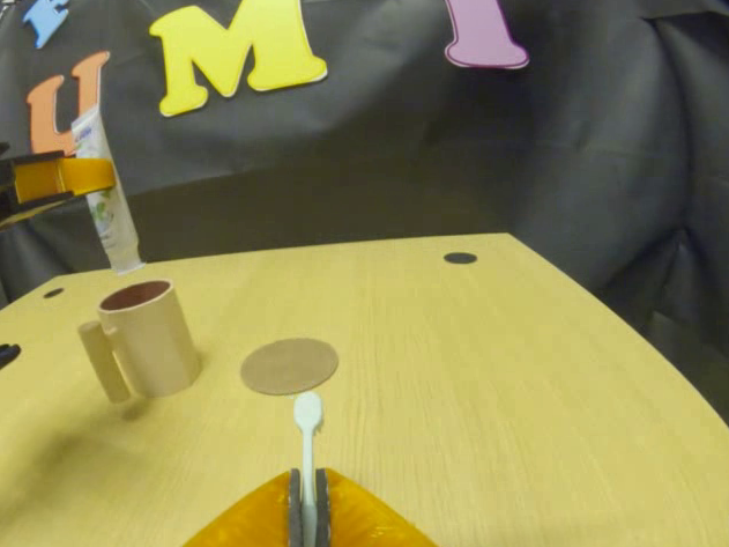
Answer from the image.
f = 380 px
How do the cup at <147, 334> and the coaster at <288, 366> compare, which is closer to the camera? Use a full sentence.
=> Of the cup at <147, 334> and the coaster at <288, 366>, the lower depth value goes to the cup.
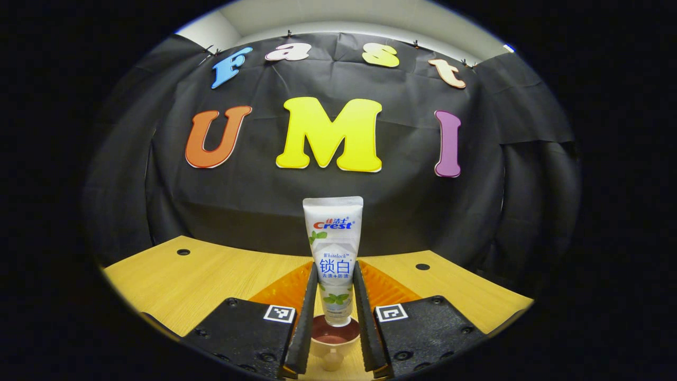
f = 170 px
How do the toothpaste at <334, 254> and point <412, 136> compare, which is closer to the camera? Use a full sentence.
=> Of the toothpaste at <334, 254> and point <412, 136>, the lower depth value goes to the toothpaste at <334, 254>.
